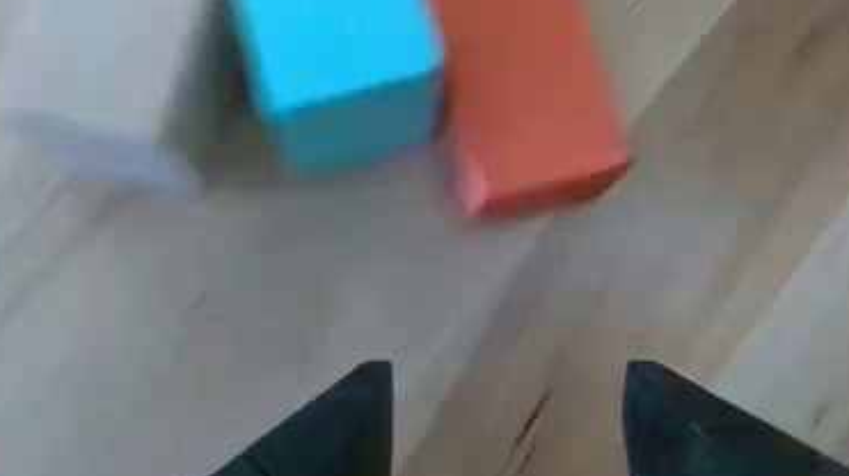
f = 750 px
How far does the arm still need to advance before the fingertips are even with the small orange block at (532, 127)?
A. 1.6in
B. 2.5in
A.

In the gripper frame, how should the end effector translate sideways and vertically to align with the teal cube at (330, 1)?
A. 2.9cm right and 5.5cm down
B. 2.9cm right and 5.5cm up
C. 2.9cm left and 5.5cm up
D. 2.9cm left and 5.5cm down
C.

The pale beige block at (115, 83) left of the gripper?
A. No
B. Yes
B.

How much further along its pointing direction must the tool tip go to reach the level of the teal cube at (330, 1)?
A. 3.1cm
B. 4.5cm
A.

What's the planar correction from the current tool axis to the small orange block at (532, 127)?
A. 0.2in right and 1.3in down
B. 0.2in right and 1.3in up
B.

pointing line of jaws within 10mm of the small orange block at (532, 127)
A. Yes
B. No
B.

